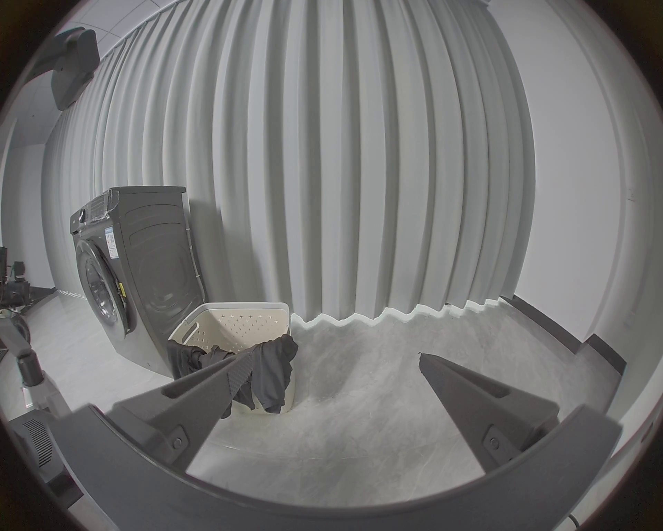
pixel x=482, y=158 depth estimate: 76.2 cm
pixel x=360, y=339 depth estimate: 93.3 cm
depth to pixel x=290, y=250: 98.3 cm
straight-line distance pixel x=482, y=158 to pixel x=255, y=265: 151.0 cm
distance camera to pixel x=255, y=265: 101.9 cm
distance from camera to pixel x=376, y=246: 93.5 cm
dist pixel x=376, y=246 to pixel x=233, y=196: 80.6 cm
